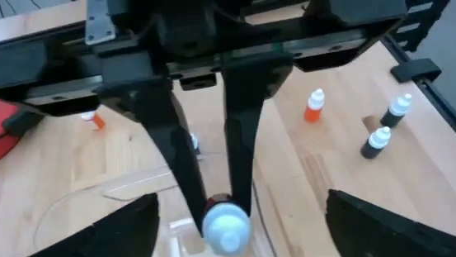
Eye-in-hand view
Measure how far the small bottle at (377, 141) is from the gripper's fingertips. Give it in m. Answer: 0.235
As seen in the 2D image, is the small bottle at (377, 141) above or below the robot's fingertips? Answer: above
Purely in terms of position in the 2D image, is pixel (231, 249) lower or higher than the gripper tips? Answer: lower
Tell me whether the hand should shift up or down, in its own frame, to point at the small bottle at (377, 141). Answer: down
